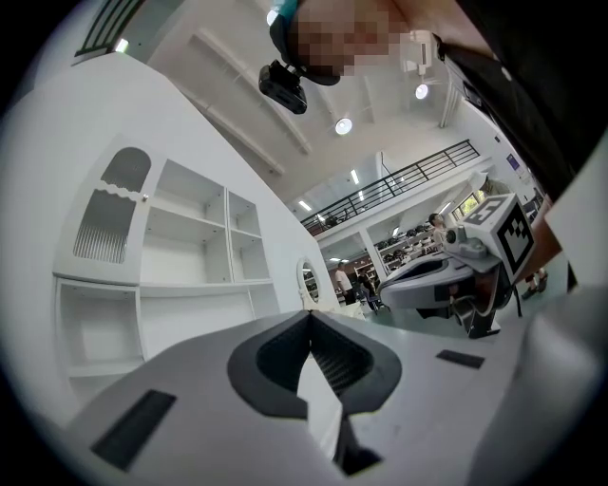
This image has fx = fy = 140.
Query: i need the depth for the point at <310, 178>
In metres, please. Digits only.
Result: 5.18
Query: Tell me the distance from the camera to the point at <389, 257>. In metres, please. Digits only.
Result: 4.19
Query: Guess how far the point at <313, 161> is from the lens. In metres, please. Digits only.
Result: 5.00
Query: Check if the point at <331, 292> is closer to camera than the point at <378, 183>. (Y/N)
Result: Y
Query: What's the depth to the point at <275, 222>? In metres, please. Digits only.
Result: 1.88
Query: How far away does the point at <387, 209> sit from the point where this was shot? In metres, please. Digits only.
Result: 4.15
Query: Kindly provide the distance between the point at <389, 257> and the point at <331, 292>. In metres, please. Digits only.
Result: 2.79
